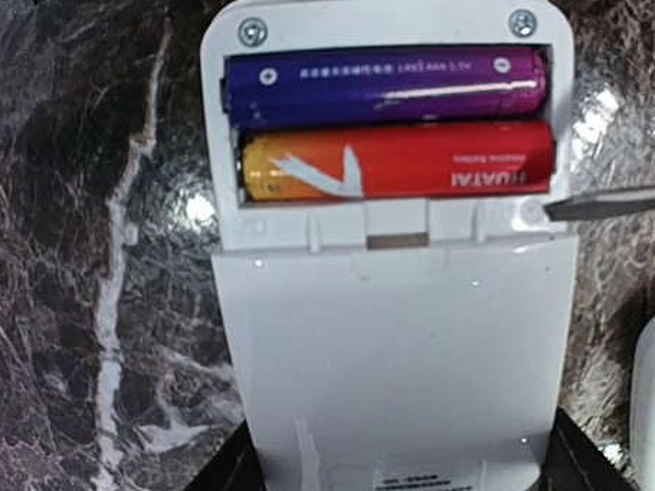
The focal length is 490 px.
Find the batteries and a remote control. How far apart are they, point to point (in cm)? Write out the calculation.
Batteries: pixel (392, 161), depth ≈ 6.6 cm
Remote control: pixel (392, 347), depth ≈ 7.2 cm
Gap in the image plane ≈ 2.8 cm
Depth gap = 7.2 − 6.6 = 0.6 cm
Straight-line distance = √(gap in the image plane² + depth gap²) = √(2.8² + 0.6²) = 2.9 cm
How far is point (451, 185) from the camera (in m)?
0.067
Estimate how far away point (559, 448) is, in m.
0.076
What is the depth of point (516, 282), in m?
0.071
